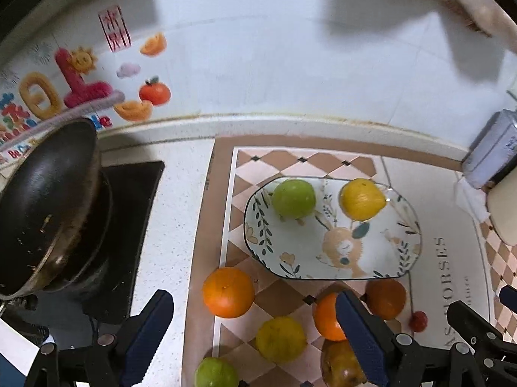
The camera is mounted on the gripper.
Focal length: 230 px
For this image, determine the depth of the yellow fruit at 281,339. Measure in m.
0.228 m from the camera.
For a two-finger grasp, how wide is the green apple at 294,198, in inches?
Approximately 2.4 in.
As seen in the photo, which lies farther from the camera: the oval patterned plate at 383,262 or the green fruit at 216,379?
I think the oval patterned plate.
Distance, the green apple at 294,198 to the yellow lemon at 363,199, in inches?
~3.8 in
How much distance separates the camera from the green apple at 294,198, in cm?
Around 29.9 cm.
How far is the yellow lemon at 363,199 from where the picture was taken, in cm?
28.4 cm or so.
